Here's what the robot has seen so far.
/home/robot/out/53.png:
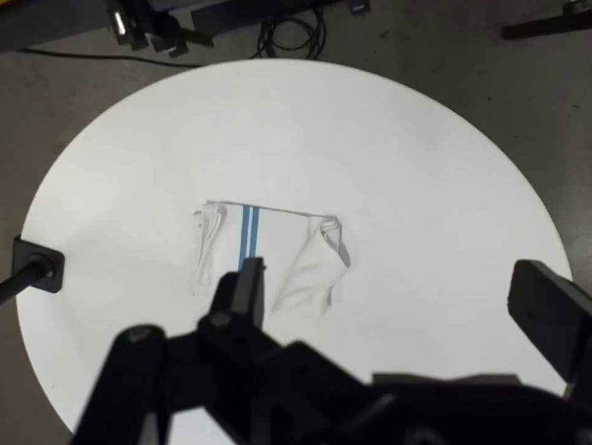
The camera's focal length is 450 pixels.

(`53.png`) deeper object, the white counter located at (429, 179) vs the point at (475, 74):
the point at (475, 74)
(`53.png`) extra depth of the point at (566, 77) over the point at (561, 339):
102.8 centimeters
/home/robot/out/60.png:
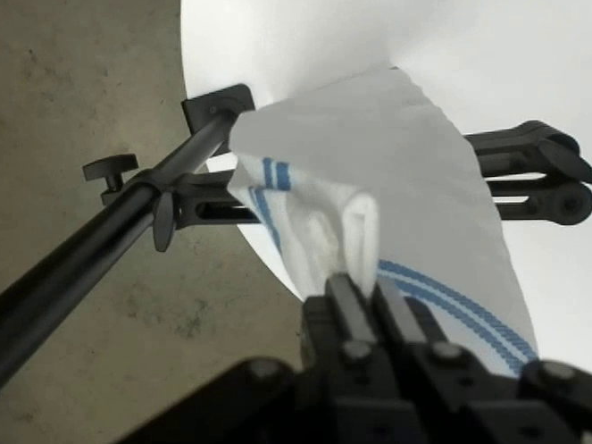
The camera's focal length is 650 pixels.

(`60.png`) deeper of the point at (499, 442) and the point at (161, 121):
the point at (161, 121)
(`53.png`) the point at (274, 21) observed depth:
122.1 centimeters
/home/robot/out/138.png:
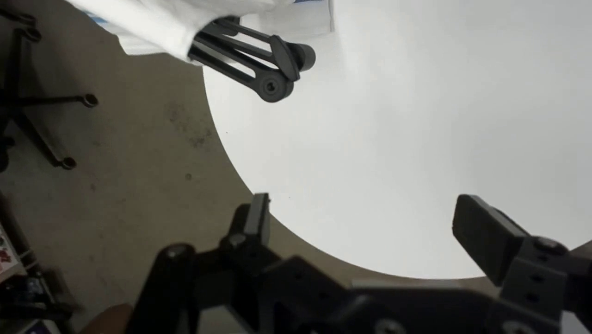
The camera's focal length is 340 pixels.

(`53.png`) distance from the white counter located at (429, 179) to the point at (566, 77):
81.4 centimeters
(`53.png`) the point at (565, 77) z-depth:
115.8 centimeters
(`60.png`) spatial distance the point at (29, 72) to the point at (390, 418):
166.4 centimeters
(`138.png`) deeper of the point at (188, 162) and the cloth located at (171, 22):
the point at (188, 162)
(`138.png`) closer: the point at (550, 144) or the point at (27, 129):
the point at (550, 144)
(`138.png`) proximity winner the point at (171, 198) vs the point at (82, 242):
the point at (171, 198)
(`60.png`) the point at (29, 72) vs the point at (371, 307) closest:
the point at (371, 307)
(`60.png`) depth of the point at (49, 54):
155.5 centimeters
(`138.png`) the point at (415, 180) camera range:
70.1 centimeters
